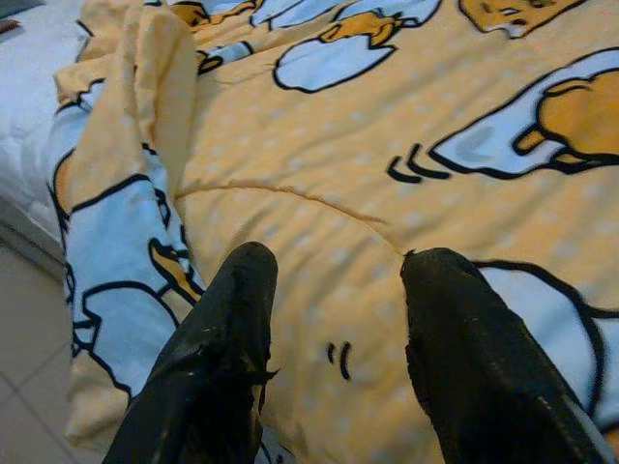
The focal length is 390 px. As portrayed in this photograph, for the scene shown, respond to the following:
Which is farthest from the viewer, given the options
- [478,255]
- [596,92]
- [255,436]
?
[596,92]

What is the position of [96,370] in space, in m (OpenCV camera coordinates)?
(-0.175, 0.118, 0.323)

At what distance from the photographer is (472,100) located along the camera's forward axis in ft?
0.993

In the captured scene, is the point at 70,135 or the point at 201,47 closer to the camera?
the point at 70,135

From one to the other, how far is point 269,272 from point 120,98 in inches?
11.20

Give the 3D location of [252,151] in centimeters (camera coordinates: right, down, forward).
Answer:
(-4.7, -6.5, 33.2)

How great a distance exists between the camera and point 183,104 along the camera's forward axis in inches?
14.70

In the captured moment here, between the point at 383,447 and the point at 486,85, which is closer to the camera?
the point at 383,447

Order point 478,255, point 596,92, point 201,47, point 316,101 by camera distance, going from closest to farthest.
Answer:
point 478,255
point 596,92
point 316,101
point 201,47

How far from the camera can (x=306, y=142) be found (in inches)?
12.63

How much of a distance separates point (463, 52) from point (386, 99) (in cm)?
9.3

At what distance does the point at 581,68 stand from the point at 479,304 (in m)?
0.314

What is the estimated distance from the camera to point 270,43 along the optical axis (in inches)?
18.55

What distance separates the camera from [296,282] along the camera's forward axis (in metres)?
0.264

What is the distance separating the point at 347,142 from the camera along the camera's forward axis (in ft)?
1.009

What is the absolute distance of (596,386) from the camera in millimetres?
177

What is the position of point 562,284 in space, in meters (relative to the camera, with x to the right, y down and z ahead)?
(0.131, 0.029, 0.199)

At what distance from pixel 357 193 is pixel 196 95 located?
0.238m

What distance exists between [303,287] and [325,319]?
0.085 ft

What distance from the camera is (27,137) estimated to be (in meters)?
0.528

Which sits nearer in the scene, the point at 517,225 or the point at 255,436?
the point at 255,436

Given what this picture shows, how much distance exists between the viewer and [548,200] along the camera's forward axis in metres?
0.227

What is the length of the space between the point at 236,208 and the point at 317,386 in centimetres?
14.2
